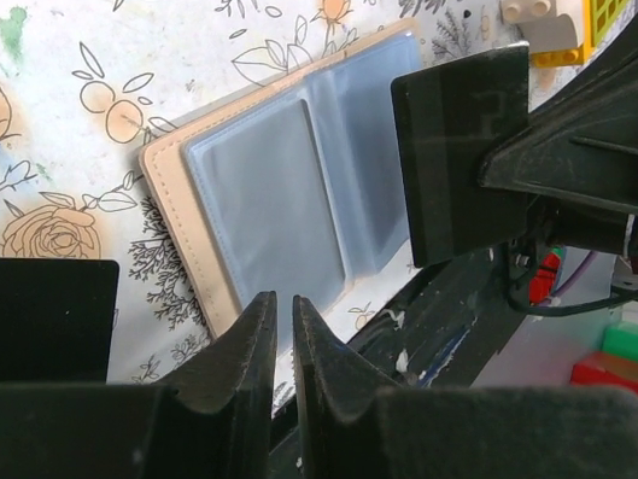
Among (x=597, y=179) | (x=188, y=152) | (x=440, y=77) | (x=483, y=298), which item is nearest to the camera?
(x=188, y=152)

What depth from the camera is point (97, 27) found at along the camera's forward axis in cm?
12.7

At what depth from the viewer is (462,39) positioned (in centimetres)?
27.0

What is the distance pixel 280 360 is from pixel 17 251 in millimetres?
116

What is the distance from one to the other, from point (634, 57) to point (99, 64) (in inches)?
7.63

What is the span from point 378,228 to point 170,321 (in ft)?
0.36

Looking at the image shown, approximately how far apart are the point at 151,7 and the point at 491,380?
38.1 cm

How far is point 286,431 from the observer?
22.4 cm

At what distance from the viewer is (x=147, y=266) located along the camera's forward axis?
0.496 feet

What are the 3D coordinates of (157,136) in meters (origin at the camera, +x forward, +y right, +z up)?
(0.147, -0.051, 0.032)

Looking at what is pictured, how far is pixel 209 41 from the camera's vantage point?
15.4cm

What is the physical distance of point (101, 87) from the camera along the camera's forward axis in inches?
5.17

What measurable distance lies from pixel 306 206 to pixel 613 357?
0.69 meters

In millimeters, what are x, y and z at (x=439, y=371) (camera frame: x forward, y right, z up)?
(324, 82, -89)

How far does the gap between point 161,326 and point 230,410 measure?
0.10m

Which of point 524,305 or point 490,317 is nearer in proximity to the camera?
point 490,317

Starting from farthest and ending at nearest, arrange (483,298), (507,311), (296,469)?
(507,311), (483,298), (296,469)

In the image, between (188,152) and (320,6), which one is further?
(320,6)

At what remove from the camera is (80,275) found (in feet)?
0.44

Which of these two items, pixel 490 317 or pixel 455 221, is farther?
pixel 490 317

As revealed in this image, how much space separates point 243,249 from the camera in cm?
16.9

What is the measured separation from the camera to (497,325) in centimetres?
39.0

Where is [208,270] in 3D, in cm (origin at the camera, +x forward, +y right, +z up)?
(16.2, -3.8, -1.1)
